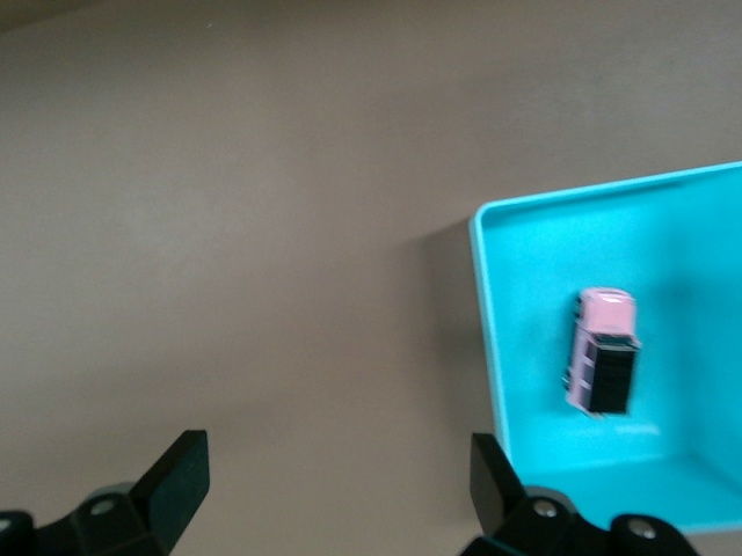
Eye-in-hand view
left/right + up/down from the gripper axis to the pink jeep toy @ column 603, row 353 right by 9.3 inches / down by 1.7 inches
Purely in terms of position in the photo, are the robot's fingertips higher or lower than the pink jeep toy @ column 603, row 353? lower
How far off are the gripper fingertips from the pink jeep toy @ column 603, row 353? 14.0 inches
